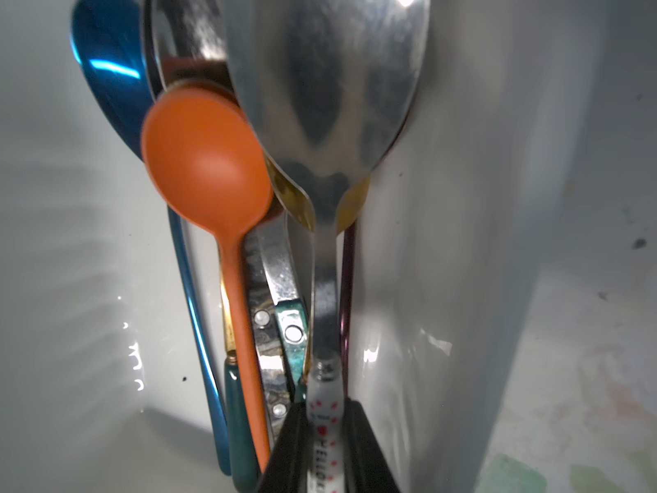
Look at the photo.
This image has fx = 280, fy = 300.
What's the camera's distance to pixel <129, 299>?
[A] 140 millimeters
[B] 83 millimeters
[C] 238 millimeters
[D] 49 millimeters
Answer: [A] 140 millimeters
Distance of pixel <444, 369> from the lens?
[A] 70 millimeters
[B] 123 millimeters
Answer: [B] 123 millimeters
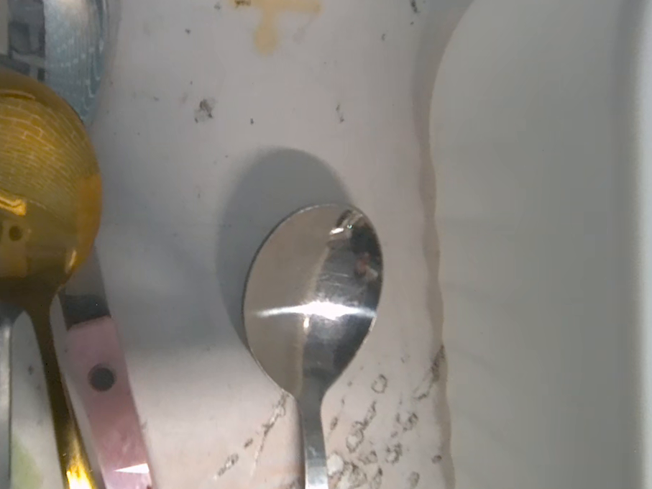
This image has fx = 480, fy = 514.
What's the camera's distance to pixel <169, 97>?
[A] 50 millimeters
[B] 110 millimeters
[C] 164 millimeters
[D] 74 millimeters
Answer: [B] 110 millimeters
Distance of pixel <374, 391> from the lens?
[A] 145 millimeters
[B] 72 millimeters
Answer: [A] 145 millimeters
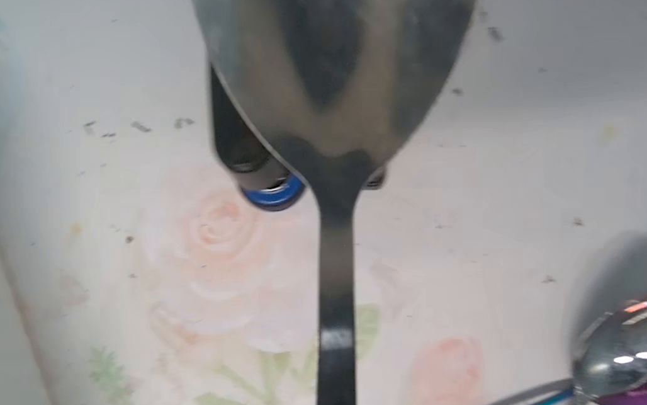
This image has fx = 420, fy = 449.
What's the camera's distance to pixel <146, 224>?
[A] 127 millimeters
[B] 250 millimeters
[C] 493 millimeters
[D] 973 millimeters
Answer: [B] 250 millimeters
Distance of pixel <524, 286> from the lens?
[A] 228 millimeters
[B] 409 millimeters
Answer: [A] 228 millimeters
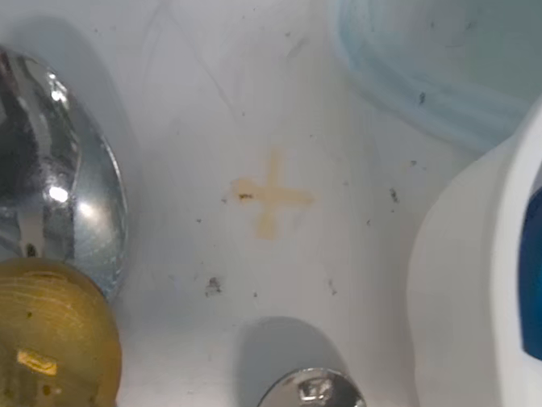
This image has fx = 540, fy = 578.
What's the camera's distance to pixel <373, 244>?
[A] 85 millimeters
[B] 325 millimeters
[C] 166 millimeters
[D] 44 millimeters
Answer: [C] 166 millimeters
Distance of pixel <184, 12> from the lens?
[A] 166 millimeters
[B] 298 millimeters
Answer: [A] 166 millimeters
